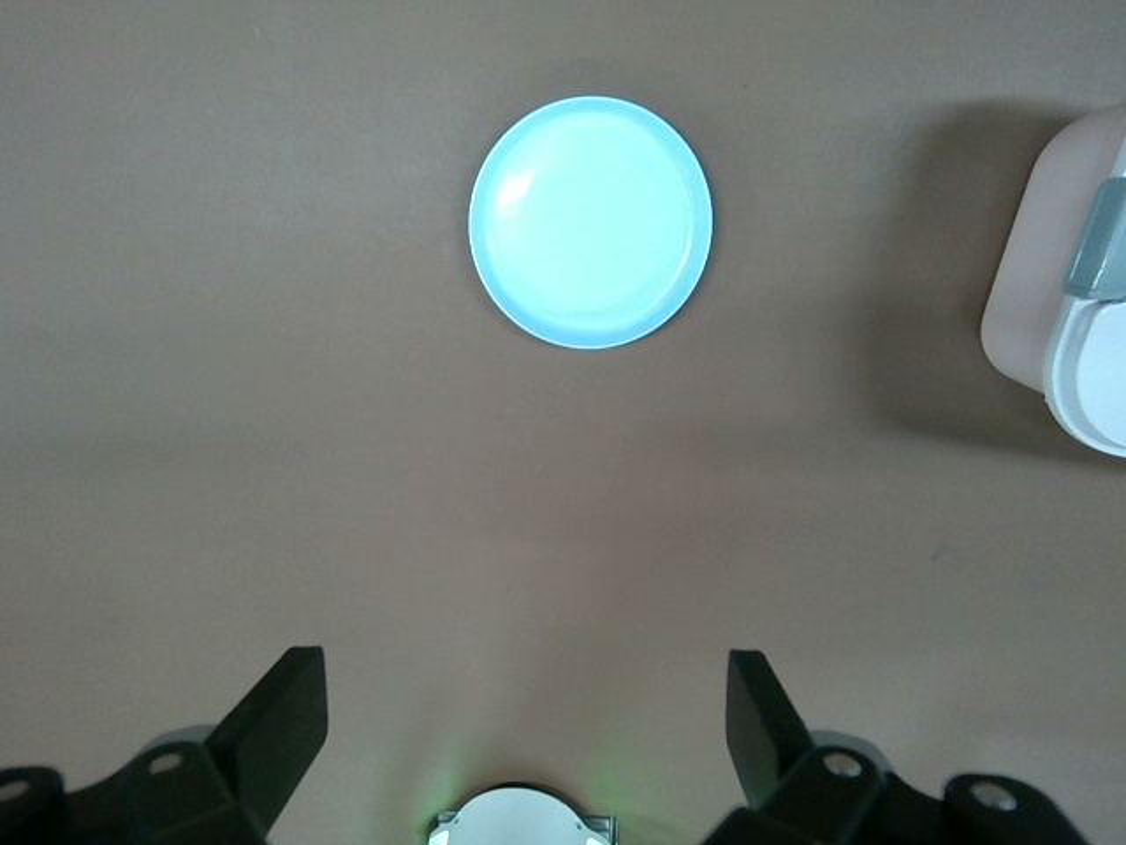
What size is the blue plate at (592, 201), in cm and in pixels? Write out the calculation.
Actual size ≈ 18.6 cm
Opposite edges: (591, 97), (591, 347)
Apparent size = 347 − 97 = 250 px
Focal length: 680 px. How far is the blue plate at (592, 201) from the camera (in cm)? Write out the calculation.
Depth = focal length × actual size / apparent size = 680 × 18.6 / 250 = 50.6 cm
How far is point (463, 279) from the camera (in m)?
0.556
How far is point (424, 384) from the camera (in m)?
0.582
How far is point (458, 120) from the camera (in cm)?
52.3
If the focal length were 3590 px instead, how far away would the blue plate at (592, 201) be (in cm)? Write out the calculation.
Depth = focal length × actual size / apparent size = 3590 × 18.6 / 250 = 267.1 cm
